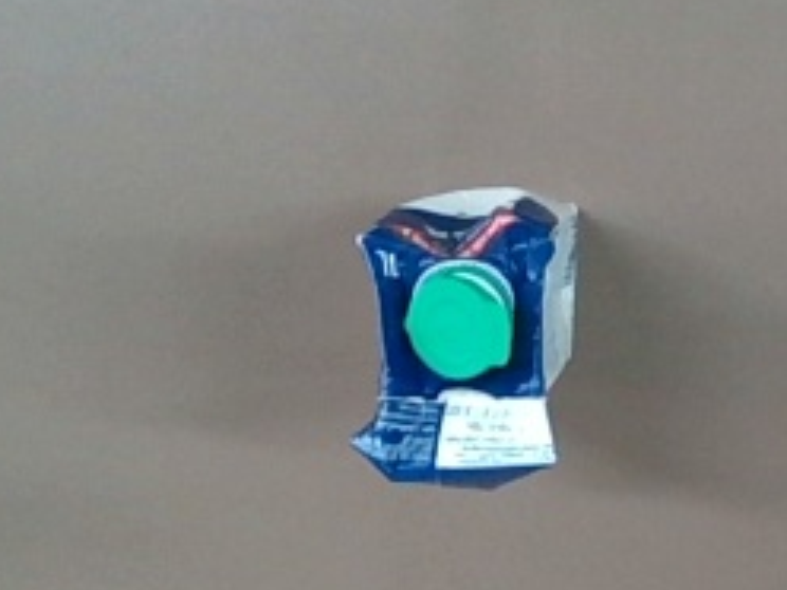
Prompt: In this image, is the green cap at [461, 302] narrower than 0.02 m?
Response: No.

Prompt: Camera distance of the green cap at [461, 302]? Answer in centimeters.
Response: ~34.9 cm.

